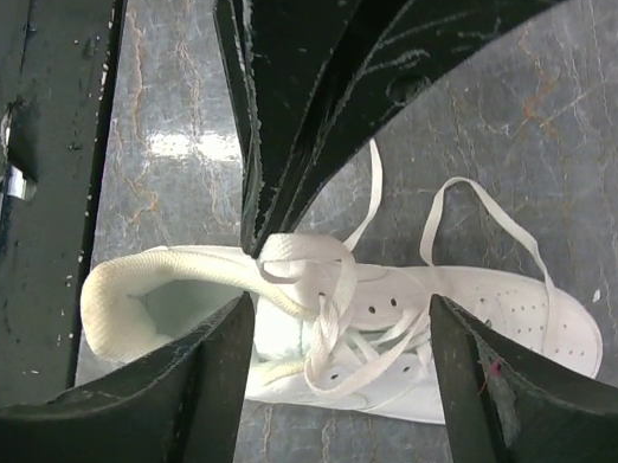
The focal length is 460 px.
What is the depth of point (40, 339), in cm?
32.0
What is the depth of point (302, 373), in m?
0.205
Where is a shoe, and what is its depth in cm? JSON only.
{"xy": [342, 334], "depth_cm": 21.2}
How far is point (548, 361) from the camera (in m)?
0.095
